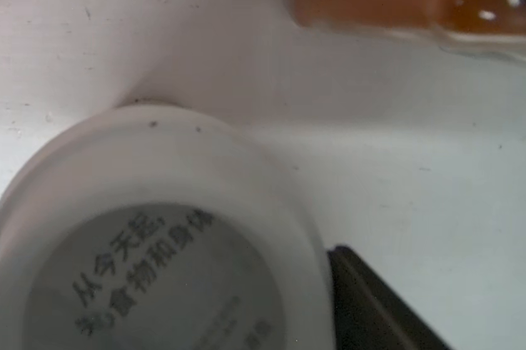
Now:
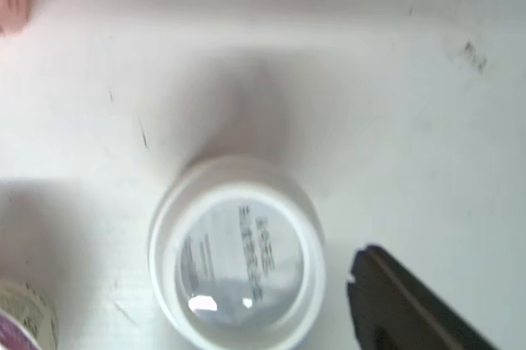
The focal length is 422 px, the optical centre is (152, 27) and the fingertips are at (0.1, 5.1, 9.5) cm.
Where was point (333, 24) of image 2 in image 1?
[410, 110]
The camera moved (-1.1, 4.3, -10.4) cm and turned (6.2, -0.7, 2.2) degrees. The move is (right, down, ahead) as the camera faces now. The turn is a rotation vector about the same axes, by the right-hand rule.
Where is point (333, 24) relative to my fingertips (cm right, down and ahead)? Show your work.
In image 1: (410, 110)
Lens distortion: small
With the camera's turn undone = (410, 110) rotated by (-6.2, 0.7, -2.2) degrees = (428, 149)
Parallax in y = 149 - 24 = 125 px
Pixels from centre = 149 - 27 = 122 px
Depth = (focal length * move down - pixels from centre * move ahead) / parallax = (422 * 4.3 - 122 * (-10.4)) / 125 = (1814.6 - (-1268.8)) / 125 = 3083.4 / 125 = 24.7 cm
Right of the camera = (x - centre x) * depth / focal length = (333 - 152) * 24.7 / 422 = 10.6 cm
Down from the camera = (y - centre y) * depth / focal length = (24 - 27) * 24.7 / 422 = -0.2 cm
From the fingertips = (right, down, depth) - fingertips = (10.6, -0.2, 24.7) - (0.1, 5.1, 9.5) = (10.5, -5.3, 15.2) cm
Between the fingers? no
